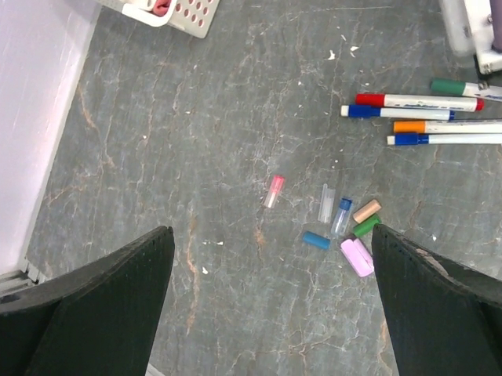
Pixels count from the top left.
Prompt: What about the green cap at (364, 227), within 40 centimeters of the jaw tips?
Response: Yes.

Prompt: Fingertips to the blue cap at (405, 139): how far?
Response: My estimate: 24.9 centimeters.

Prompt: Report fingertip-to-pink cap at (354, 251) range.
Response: About 24.2 centimeters straight-line.

